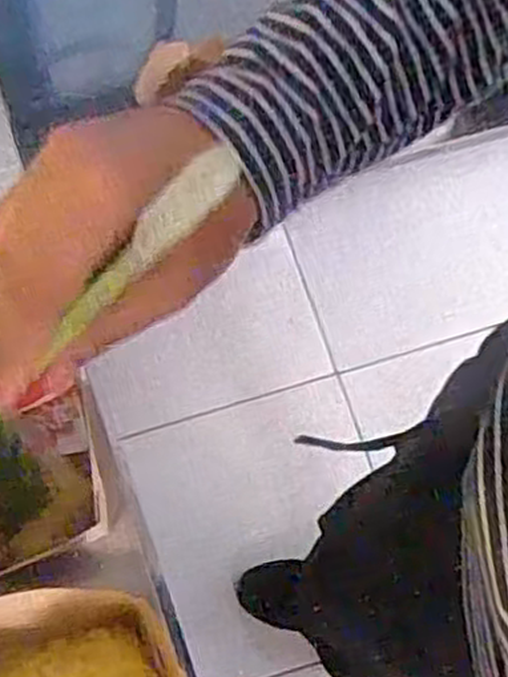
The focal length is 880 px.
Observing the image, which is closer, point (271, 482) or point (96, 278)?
point (96, 278)

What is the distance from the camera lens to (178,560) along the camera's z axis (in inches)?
51.61

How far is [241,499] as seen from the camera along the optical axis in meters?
1.358

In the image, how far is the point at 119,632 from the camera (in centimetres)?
41.6

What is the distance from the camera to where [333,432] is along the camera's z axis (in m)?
1.407

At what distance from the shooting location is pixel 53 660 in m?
0.400

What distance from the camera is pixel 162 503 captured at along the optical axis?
1.330m

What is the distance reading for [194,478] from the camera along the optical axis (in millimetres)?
1350

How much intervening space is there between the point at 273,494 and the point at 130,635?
96.1 cm

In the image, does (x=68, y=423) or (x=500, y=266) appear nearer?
(x=68, y=423)

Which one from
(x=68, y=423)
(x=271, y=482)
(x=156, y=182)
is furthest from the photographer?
(x=271, y=482)

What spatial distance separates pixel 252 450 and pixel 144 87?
0.538 m

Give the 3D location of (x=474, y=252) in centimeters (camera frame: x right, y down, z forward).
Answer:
(31.3, -11.6, 137.3)

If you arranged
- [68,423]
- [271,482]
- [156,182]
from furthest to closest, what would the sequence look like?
1. [271,482]
2. [68,423]
3. [156,182]

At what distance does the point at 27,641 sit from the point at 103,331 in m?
0.185

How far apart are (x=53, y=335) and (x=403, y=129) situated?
0.551 ft

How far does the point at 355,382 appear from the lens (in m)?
1.402

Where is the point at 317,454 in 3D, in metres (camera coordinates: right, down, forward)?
(0.098, 0.183, 1.391)

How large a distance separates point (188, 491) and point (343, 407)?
0.902 ft

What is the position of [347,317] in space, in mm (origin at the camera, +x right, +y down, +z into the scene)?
(137, -26, 1379)

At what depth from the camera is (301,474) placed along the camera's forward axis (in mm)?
1379
